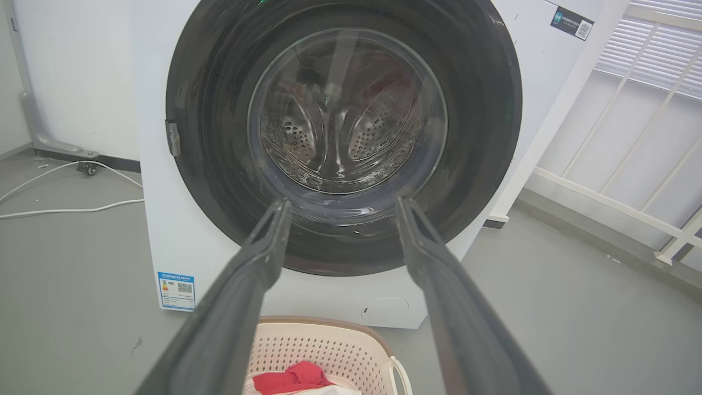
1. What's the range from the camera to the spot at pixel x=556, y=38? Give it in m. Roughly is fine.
Depth: 0.37 m.
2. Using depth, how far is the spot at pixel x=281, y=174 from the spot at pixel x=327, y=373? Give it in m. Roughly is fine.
~0.42 m
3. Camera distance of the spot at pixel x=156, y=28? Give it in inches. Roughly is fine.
Roughly 13 in.
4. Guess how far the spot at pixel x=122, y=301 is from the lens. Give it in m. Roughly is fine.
Looks like 0.60 m.
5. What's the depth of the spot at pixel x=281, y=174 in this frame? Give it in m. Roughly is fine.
Around 0.48 m.
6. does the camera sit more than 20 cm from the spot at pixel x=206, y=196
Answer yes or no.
yes
